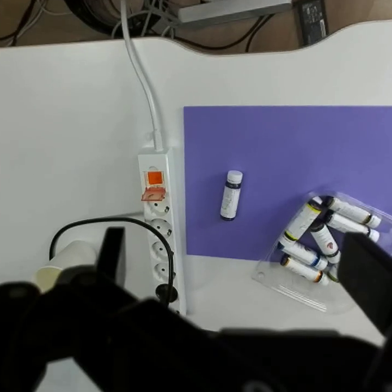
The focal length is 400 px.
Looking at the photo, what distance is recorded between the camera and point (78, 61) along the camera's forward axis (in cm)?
58.9

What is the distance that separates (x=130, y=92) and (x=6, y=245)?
402 millimetres

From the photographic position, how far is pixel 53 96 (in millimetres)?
617

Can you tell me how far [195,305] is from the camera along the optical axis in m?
0.74

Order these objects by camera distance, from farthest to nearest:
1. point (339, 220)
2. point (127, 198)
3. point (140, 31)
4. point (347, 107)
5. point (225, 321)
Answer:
point (140, 31) → point (225, 321) → point (127, 198) → point (339, 220) → point (347, 107)

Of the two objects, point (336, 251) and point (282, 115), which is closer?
point (282, 115)

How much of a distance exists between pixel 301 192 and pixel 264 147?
92mm

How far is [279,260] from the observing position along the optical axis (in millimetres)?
665

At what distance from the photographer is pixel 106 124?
623mm

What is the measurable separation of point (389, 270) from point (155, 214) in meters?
0.52

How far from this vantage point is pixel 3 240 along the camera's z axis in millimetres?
749

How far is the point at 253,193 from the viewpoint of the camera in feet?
2.08

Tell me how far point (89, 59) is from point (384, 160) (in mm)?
449

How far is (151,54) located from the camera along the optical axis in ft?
1.88

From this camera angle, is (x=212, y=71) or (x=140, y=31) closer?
(x=212, y=71)

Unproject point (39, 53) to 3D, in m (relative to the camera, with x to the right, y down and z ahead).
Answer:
(-0.239, -0.218, 0.592)

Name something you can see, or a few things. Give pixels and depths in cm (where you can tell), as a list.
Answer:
- clear box (310,298)
- white power strip (160,229): 65.3 cm
- mat (288,144): 59.6 cm

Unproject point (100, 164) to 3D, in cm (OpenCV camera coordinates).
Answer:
(-15.9, -5.3, 65.2)
